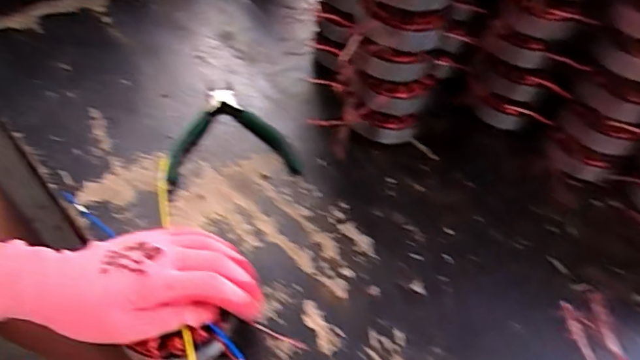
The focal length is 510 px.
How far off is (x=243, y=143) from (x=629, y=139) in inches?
15.36

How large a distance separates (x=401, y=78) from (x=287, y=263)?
8.44 inches

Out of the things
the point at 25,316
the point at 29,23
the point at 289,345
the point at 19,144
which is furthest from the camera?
the point at 29,23

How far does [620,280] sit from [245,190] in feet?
1.20

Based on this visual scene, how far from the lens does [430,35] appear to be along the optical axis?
0.46 meters

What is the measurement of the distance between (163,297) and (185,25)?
0.43 m

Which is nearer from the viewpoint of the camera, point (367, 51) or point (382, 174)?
point (367, 51)

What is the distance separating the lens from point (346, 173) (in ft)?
1.74

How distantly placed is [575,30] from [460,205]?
0.20 m

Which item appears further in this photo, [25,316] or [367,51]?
[367,51]

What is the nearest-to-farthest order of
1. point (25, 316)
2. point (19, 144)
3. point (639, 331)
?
point (25, 316) → point (639, 331) → point (19, 144)

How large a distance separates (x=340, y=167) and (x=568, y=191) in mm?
245

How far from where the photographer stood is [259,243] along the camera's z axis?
46.6 cm

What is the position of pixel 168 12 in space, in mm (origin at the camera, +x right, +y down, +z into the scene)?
(-206, -229, 693)

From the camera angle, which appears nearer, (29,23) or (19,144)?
(19,144)

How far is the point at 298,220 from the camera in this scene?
48.9cm

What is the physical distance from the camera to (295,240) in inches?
18.75

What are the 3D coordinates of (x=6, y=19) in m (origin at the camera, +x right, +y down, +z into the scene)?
(-0.392, -0.201, 0.637)

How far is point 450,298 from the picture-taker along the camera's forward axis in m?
0.45

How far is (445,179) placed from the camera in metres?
0.54

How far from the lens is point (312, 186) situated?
1.693 feet

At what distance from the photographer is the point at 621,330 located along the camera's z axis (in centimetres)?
44.7

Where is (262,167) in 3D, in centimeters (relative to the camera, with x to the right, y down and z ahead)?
(-5.9, -1.2, 52.6)
